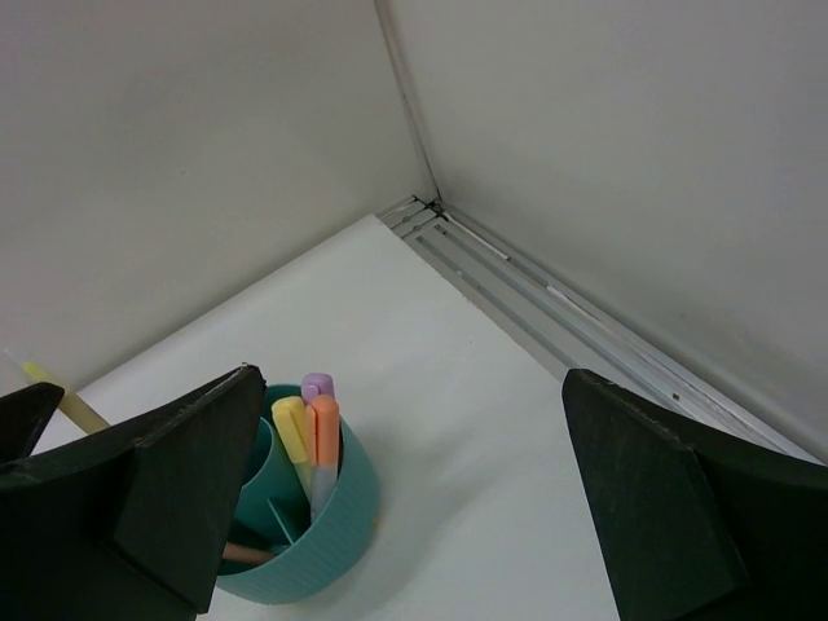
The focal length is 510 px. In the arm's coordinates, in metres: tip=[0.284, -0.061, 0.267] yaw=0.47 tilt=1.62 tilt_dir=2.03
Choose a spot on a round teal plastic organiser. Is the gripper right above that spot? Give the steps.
Round teal plastic organiser: pixel (334, 542)
Spot straight below the gripper: (530, 609)
Error right in the picture ≈ -0.120 m
Error up in the picture ≈ 0.034 m
Picture right, in the arm's axes = (cos(yaw), sin(yaw)) = (cos(0.47), sin(0.47)) = (0.892, 0.453)
Picture up, in the arm's axes = (-sin(yaw), cos(yaw)) = (-0.453, 0.892)
Move = error right · picture right + error up · picture up = -0.120 · (0.892, 0.453) + 0.034 · (-0.453, 0.892) = (-0.122, -0.024) m
Goal = tip + move = (0.284, -0.061) + (-0.122, -0.024) = (0.162, -0.085) m
Distance to move = √((-0.122)² + (-0.024)²) = 0.124 m
Lined up (within 0.02 m)? 0.124 ≥ 0.02, so no
